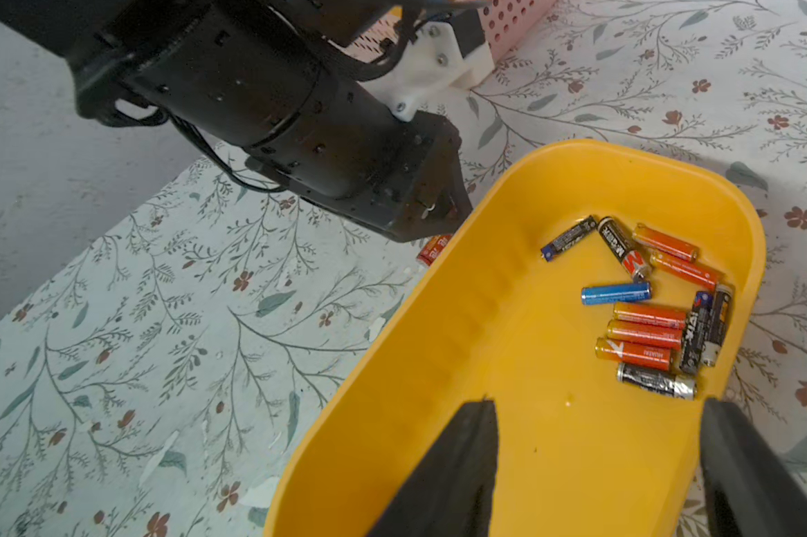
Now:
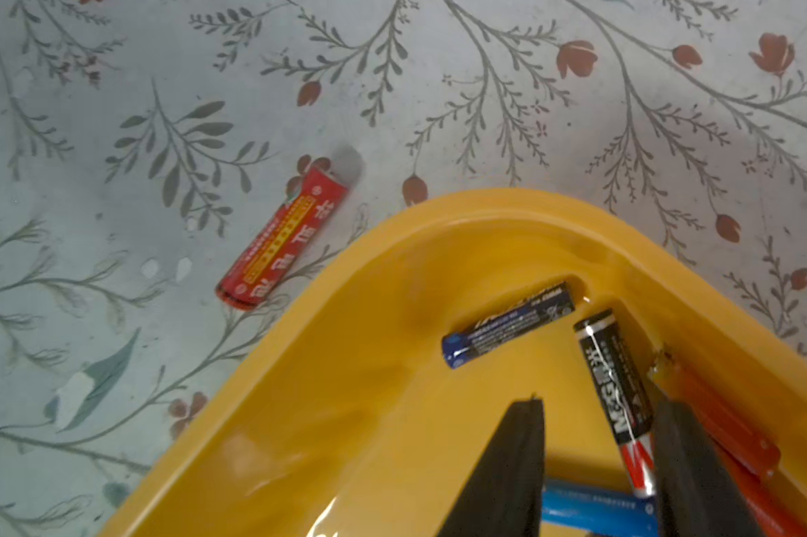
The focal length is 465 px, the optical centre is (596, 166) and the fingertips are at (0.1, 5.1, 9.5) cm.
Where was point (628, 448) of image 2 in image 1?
[625, 259]
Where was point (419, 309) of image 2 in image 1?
[530, 228]
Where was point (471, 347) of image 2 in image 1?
[555, 249]
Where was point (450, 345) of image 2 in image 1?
[546, 250]
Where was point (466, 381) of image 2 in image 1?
[554, 269]
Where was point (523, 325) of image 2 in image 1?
[576, 234]
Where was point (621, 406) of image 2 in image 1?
[618, 245]
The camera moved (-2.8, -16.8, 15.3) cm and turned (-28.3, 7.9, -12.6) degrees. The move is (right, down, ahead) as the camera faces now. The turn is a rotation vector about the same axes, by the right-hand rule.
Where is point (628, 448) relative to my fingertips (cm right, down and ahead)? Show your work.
In image 1: (625, 259)
Lens distortion: small
Corrected for the turn = (625, 259) rotated by (28.3, -7.9, 12.6) degrees = (565, 22)
Shift in y = 22 - 448 = -426 px
Pixels from centre = 22 - 166 = -144 px
Depth = (focal length · move down - pixels from centre · move ahead) / shift = (465 · (-16.8) - (-144) · 15.3) / (-426) = (-7812 - (-2203.2)) / (-426) = -5608.8 / (-426) = 13.2 cm
Right of the camera ≈ 0.9 cm
Down from the camera ≈ 7.5 cm
Offset = (right, down, depth) - fingertips = (0.9, 7.5, 13.2) - (0.1, 5.1, 9.5) = (0.8, 2.4, 3.7) cm
Between the fingers? no
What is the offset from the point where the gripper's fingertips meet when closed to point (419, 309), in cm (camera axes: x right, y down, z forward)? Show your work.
In image 1: (530, 228)
Lens distortion: small
Corrected for the turn = (530, 228) rotated by (28.3, -7.9, 12.6) degrees = (469, -36)
Shift in y = -36 - 309 = -345 px
Pixels from centre = -36 - 166 = -202 px
Depth = (focal length · move down - pixels from centre · move ahead) / shift = (465 · (-16.8) - (-202) · 15.3) / (-345) = (-7812 - (-3090.6)) / (-345) = -4721.4 / (-345) = 13.7 cm
Right of the camera ≈ -5.2 cm
Down from the camera ≈ 3.9 cm
Offset = (right, down, depth) - fingertips = (-5.2, 3.9, 13.7) - (0.1, 5.1, 9.5) = (-5.3, -1.2, 4.2) cm
Between the fingers? no
